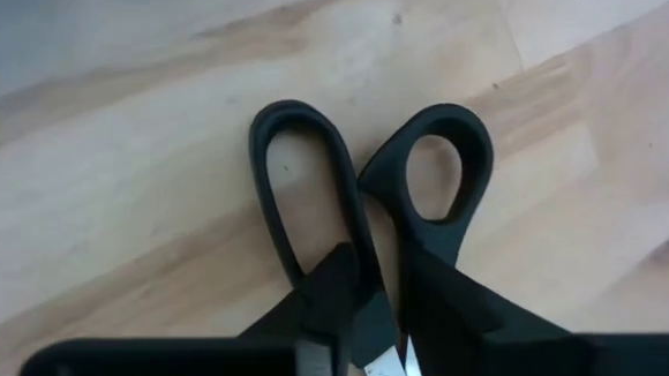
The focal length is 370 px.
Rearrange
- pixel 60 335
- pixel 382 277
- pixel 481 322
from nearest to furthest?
pixel 481 322 → pixel 60 335 → pixel 382 277

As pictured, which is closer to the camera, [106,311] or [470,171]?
[106,311]

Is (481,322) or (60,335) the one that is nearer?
(481,322)

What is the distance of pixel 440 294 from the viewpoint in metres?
0.074

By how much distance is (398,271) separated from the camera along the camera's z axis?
0.105m

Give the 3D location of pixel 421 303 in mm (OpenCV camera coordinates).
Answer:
(20, 26, 85)

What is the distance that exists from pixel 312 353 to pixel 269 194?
0.194ft

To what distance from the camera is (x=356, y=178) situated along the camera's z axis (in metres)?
0.105

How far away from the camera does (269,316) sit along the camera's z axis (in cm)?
6.5

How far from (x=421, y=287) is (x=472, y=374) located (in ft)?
0.082

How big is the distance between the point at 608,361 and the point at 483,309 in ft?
0.101

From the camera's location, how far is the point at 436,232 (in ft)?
0.336

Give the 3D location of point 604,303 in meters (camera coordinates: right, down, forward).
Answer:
(0.089, 0.038, 0.120)

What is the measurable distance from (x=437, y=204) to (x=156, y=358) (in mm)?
92

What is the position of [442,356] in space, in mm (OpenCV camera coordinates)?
(22, 34, 74)

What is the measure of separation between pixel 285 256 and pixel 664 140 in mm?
133

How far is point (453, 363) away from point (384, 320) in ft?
0.122

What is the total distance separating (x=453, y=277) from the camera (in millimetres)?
80

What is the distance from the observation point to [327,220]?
104mm

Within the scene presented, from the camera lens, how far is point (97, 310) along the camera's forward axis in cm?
8.5

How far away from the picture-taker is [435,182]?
0.112 meters

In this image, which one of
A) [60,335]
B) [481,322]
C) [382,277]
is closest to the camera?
[481,322]
